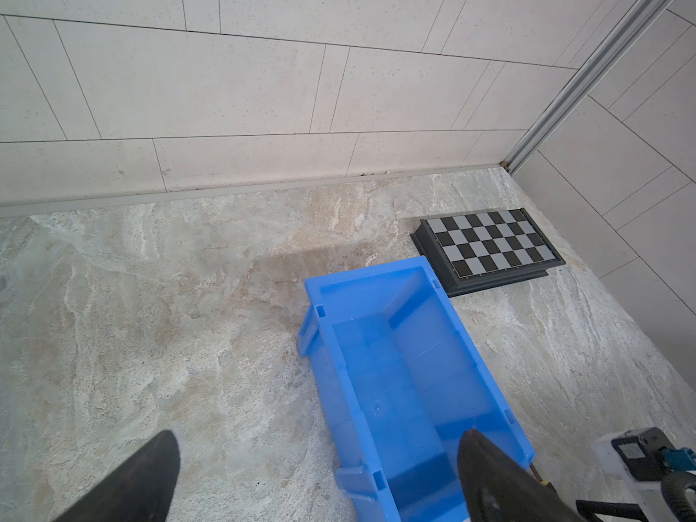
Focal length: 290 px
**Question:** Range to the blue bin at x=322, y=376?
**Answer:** Roughly 0.324 m.

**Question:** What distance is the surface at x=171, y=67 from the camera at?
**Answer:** That's 0.333 m.

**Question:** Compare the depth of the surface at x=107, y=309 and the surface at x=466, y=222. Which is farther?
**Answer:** The surface at x=466, y=222, I'd say.

